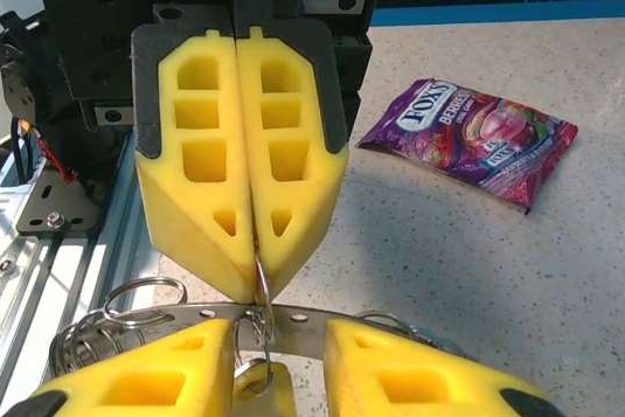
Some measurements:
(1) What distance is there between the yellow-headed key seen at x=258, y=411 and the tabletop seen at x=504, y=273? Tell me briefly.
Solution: Roughly 0.292 m in a straight line.
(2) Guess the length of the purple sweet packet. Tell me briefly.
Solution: It comes to about 0.163 m.
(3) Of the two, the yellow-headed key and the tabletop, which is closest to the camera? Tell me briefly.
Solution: I'd say the yellow-headed key.
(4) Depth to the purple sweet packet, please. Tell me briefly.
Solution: It's 0.407 m away.
